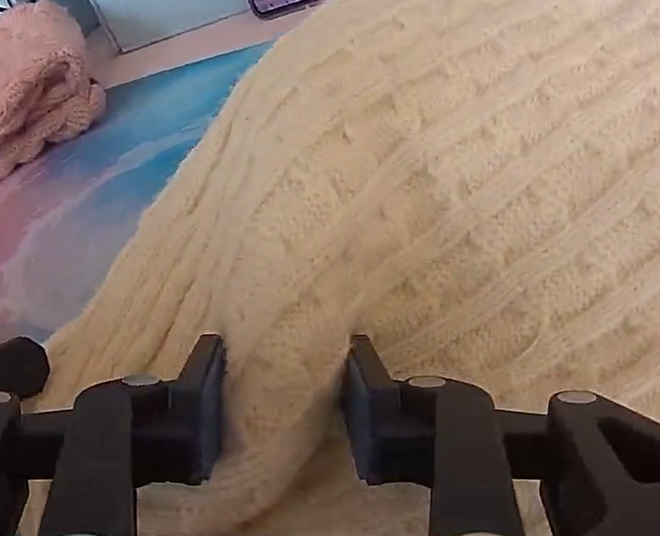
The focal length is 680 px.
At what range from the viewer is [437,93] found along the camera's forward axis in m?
0.143

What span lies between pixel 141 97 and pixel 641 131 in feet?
1.116

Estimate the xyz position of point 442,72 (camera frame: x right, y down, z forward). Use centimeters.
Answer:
(2.5, -4.3, 14.5)

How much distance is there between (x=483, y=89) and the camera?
0.142 m

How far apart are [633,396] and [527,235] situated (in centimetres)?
3.8

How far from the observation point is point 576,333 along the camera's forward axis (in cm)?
12.6

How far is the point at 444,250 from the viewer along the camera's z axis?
132mm

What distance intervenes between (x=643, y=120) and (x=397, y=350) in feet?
0.227

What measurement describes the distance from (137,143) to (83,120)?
0.050m

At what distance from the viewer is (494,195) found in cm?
13.3

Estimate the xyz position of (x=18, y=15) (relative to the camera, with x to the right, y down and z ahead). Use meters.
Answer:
(-0.212, -0.170, 0.411)

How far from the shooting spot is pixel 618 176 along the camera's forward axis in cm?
13.0

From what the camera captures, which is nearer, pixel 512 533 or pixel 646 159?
pixel 512 533

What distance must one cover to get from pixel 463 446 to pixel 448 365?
49mm

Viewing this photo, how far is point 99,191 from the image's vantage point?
1.093 feet

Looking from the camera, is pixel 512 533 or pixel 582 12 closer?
pixel 512 533

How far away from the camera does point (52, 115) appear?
0.378 metres

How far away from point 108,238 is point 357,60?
0.606 ft

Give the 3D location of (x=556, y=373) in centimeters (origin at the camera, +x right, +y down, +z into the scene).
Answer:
(4.3, 2.1, 12.5)

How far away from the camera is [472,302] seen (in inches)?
5.12
